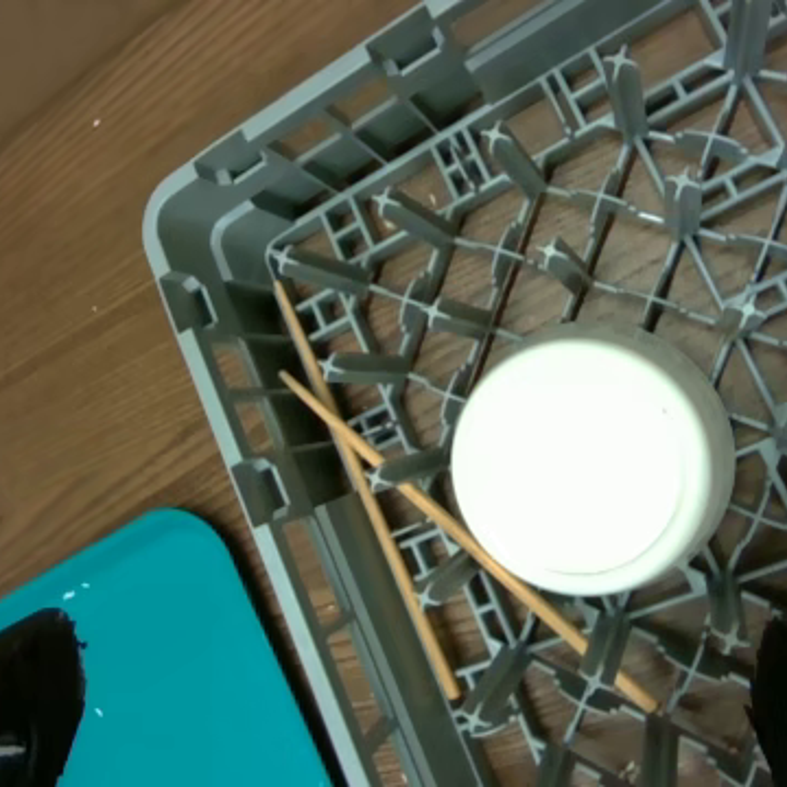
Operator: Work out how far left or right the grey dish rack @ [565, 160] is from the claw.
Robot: Something like 73 mm to the right.
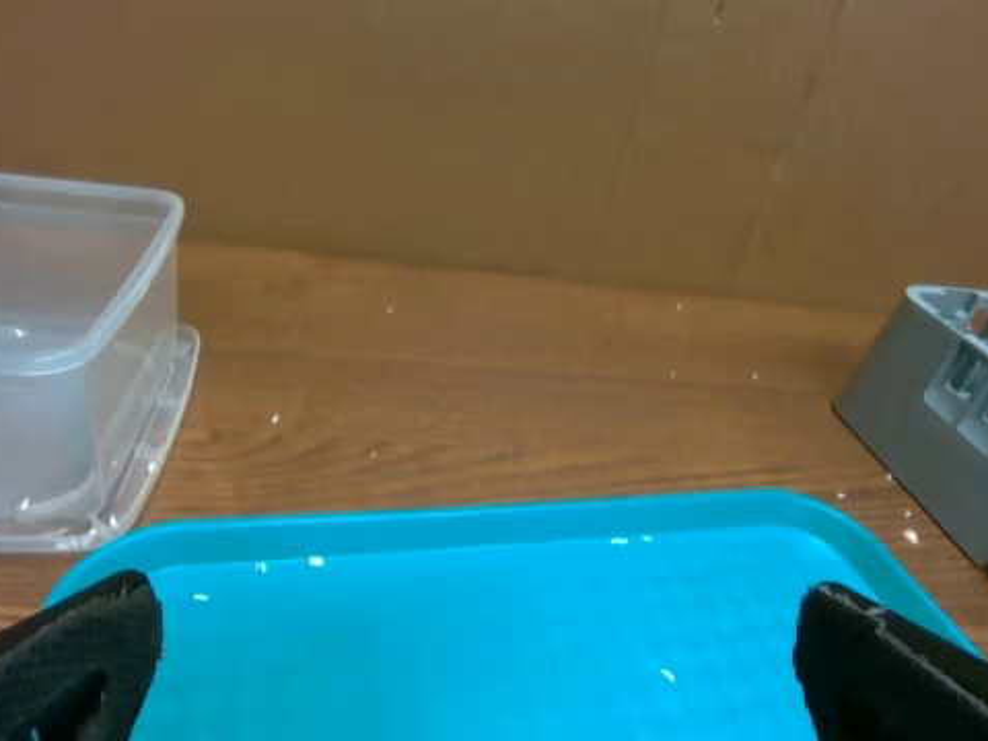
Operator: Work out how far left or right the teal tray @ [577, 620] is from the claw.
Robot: Something like 46 mm to the right.
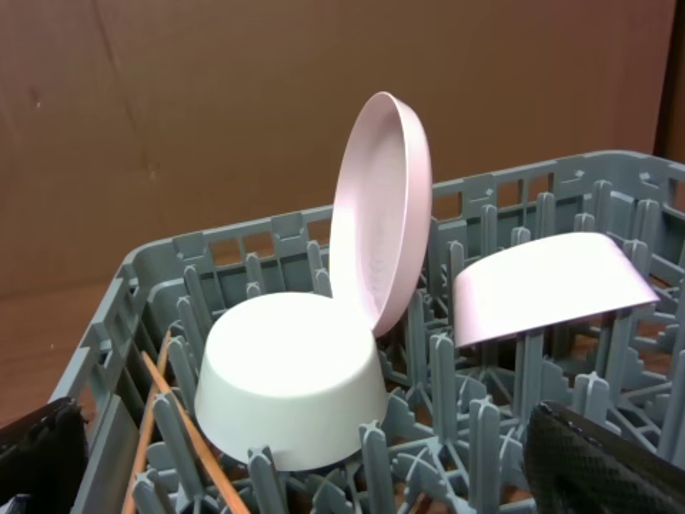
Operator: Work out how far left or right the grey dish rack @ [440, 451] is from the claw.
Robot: Something like 82 mm to the right.
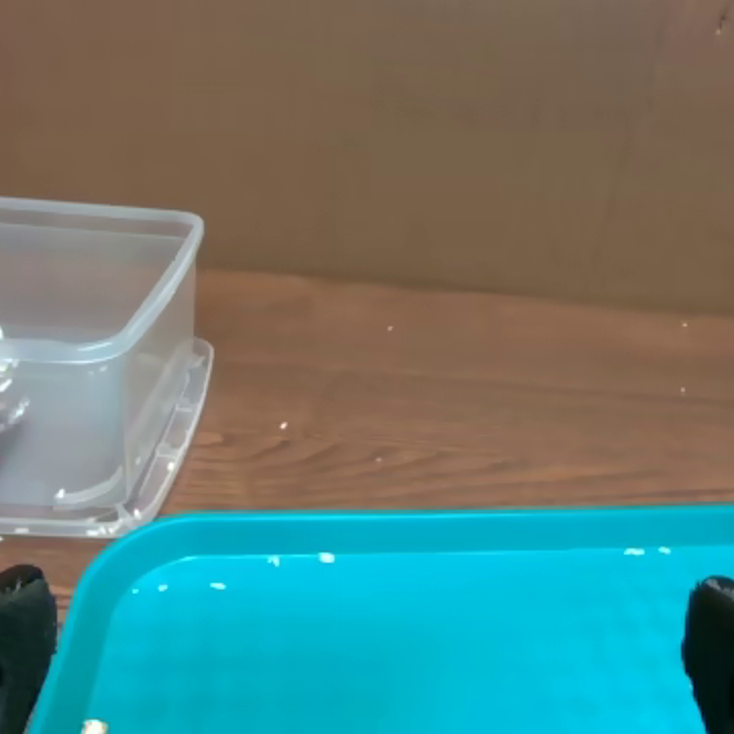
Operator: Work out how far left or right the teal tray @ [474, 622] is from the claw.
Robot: Something like 45 mm to the right.
